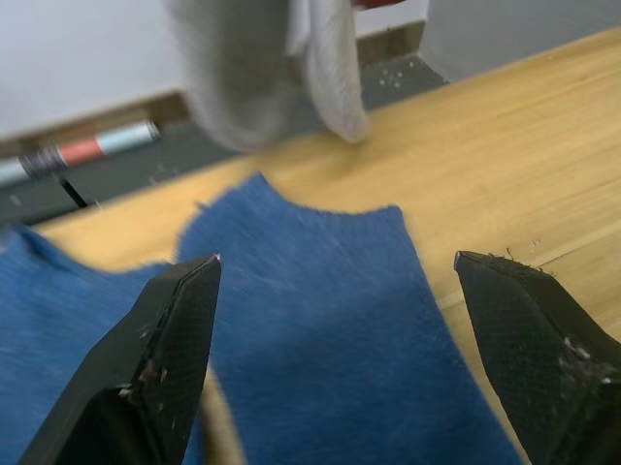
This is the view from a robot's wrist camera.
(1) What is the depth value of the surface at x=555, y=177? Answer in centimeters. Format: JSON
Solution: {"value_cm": 16.6}
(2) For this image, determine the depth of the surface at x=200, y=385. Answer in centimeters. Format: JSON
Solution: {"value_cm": 8.3}
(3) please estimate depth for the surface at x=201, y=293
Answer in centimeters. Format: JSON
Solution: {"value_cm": 8.8}
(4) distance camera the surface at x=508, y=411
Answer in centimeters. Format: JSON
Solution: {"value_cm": 8.1}
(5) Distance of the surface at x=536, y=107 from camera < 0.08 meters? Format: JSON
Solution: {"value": false}
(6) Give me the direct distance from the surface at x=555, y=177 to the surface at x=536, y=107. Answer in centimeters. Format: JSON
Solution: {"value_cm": 4.8}
